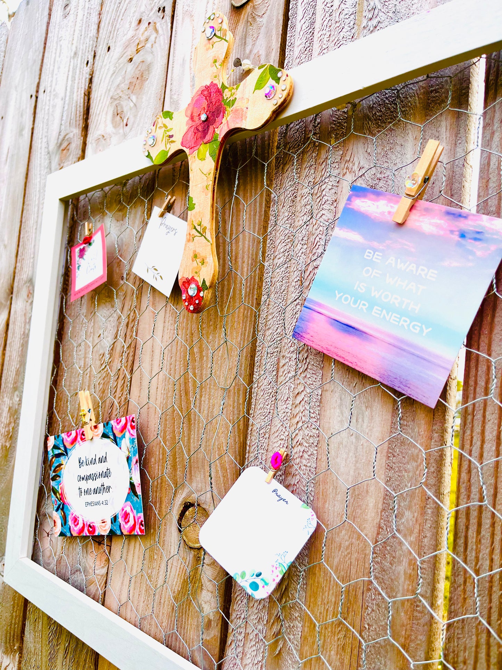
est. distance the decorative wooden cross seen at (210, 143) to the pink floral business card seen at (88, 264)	17 centimetres
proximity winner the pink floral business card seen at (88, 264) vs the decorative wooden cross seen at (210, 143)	the decorative wooden cross
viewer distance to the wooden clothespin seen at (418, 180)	33 centimetres
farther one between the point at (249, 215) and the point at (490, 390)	the point at (249, 215)
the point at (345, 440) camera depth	37 centimetres
